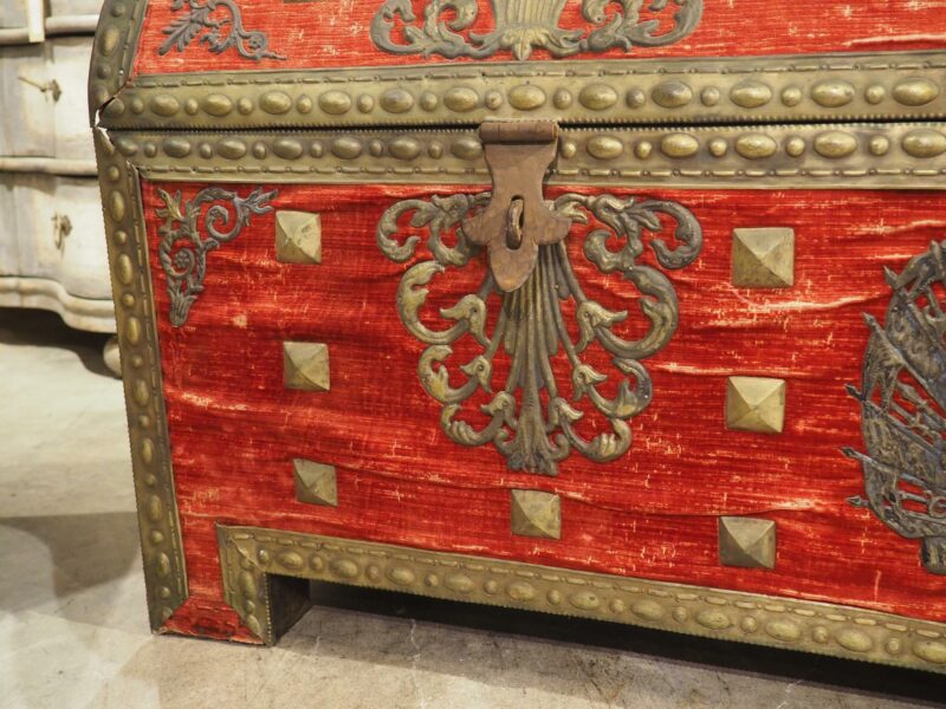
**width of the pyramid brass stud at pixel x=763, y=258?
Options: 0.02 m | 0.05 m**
0.05 m

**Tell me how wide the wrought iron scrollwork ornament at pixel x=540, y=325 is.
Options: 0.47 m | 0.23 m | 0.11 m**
0.23 m

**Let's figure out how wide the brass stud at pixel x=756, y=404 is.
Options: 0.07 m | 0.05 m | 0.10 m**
0.05 m

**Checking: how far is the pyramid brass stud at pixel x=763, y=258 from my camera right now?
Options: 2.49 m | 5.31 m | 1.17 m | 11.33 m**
1.17 m

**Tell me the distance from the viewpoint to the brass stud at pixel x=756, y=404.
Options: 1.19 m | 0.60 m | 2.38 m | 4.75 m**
1.19 m

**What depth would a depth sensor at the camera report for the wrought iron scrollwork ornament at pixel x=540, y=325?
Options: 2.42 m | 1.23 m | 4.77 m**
1.23 m

